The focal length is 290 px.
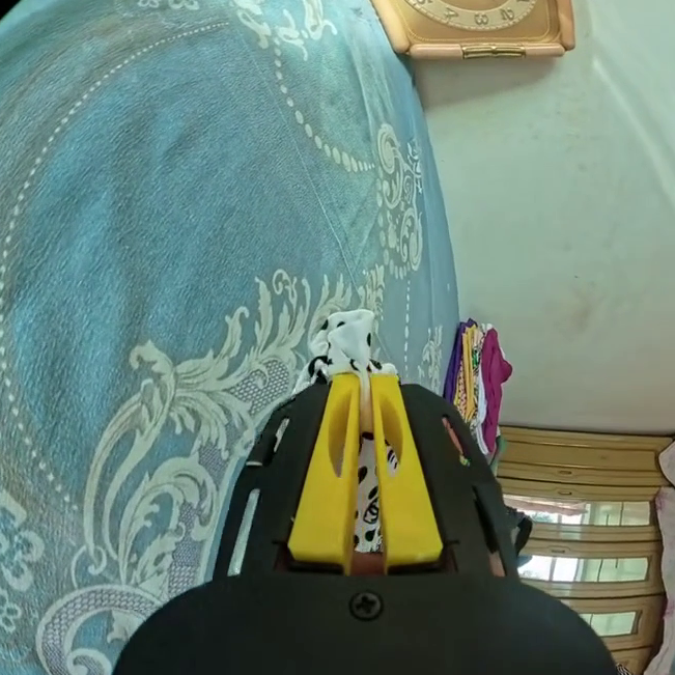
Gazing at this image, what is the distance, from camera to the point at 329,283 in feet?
0.843

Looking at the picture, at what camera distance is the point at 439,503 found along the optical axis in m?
0.064

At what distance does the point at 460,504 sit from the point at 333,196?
26.6cm

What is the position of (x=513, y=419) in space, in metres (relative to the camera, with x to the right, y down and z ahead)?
(1.266, 0.555, 1.782)

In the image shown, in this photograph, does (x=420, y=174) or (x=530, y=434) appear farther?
(x=530, y=434)

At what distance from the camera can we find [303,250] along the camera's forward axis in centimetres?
22.2

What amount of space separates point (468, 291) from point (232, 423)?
1.049 metres

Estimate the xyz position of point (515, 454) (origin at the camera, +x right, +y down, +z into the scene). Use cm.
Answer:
(124.9, 78.8, 167.1)

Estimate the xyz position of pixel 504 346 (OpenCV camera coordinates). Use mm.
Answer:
(762, 22, 1199)

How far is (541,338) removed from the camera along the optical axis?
1.065 metres

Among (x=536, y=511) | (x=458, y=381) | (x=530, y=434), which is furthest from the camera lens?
(x=530, y=434)

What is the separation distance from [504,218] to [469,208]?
0.108m

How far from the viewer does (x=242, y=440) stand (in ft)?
0.530

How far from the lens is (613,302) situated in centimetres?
76.0

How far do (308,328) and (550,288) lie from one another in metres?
1.011

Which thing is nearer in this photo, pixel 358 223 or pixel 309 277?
pixel 309 277

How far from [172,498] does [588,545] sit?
226.8 centimetres

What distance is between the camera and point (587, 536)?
3.622 ft

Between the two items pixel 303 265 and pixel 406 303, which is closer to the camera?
pixel 303 265

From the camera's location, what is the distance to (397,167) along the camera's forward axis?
0.420 meters

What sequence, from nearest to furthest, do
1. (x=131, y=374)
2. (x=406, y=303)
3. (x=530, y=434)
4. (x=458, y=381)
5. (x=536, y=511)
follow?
(x=131, y=374) → (x=406, y=303) → (x=458, y=381) → (x=536, y=511) → (x=530, y=434)

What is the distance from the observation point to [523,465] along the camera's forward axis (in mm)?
1602

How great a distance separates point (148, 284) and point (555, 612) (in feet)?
0.563
